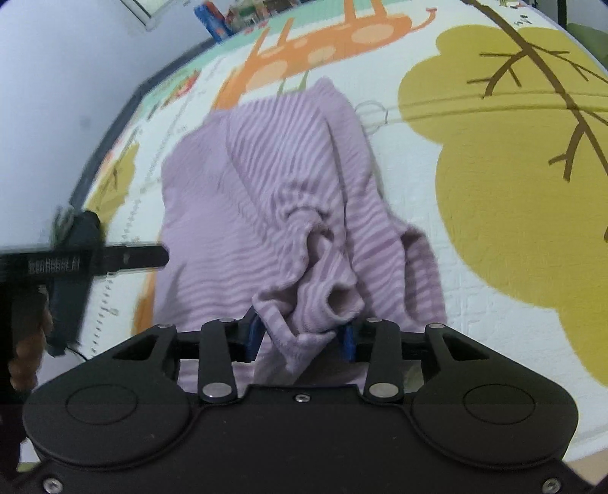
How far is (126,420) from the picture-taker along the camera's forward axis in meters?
0.04

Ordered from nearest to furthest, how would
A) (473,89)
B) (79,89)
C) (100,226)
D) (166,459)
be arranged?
(166,459) → (473,89) → (100,226) → (79,89)

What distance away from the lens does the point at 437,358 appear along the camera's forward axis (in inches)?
2.45

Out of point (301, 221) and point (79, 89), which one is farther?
point (79, 89)

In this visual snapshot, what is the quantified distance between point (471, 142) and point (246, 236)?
19.6cm

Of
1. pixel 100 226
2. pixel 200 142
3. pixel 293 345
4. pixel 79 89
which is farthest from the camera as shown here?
pixel 79 89

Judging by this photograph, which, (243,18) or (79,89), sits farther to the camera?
(79,89)

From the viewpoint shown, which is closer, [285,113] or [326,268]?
[326,268]

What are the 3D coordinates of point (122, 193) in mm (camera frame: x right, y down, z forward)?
(-352, -83, 476)

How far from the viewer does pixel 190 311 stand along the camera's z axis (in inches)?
7.21

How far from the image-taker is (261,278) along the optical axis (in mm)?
176

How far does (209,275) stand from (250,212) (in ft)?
0.18

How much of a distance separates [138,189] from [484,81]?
0.53 m

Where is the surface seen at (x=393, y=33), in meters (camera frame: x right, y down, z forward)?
(0.133, -0.289, 0.313)

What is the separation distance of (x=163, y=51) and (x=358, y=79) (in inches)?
74.41

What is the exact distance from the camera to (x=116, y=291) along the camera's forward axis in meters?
0.34

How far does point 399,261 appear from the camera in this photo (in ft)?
0.46

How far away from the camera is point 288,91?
345 mm

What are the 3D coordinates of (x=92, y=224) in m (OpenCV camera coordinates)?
(-0.367, -0.019, 0.401)

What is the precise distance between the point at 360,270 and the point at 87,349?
437 millimetres

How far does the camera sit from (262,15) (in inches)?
24.80

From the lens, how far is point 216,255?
0.663 ft

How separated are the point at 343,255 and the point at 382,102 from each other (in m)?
0.20
